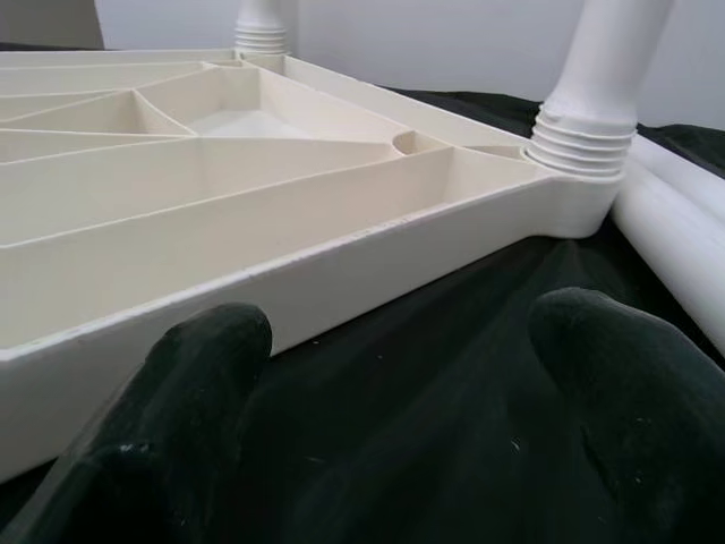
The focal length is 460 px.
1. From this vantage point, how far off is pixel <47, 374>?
Estimated at 0.096 metres.
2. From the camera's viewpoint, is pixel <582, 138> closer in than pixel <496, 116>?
Yes
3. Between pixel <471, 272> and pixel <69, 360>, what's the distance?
I get 0.159 metres.
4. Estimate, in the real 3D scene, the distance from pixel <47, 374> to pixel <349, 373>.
0.083 metres or so.
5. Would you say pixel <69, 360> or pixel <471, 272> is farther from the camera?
I'd go with pixel <471, 272>.
